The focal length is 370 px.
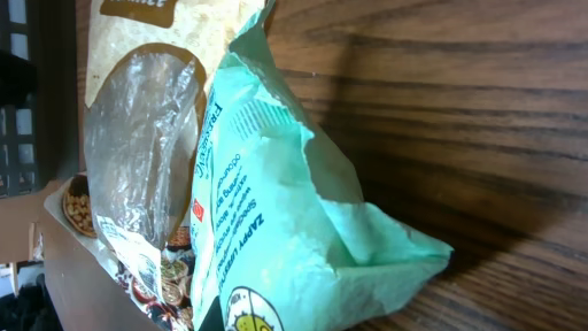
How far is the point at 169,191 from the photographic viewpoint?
17.1 centimetres

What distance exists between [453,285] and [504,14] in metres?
0.07

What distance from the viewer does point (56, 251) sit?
0.58 metres

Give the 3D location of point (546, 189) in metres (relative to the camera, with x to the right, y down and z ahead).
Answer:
(0.055, 0.005, 0.084)

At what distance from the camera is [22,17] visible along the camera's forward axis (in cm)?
35.1

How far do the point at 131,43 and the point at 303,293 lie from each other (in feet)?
0.55

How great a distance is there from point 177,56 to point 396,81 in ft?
0.34

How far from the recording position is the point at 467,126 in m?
0.10

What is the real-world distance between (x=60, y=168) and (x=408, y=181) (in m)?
0.43

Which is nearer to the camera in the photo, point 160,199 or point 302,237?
point 302,237

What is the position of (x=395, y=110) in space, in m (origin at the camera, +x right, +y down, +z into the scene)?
(0.029, -0.016, 0.110)

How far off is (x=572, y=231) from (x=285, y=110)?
0.215ft

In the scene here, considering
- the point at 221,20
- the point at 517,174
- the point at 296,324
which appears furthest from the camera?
the point at 221,20

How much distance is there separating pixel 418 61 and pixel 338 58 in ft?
0.10

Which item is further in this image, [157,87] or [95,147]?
[95,147]

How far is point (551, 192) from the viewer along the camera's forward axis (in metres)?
0.08

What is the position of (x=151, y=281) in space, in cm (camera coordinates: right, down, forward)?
(-7.5, 6.0, 18.7)

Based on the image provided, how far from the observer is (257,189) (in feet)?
0.24

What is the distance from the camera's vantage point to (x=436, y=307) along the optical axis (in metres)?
0.10

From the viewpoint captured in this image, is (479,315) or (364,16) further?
(364,16)

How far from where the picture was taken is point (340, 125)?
0.13 m

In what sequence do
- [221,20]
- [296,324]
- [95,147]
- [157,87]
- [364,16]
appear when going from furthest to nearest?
[95,147] → [157,87] → [221,20] → [364,16] → [296,324]

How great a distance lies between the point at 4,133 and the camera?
14.20 inches
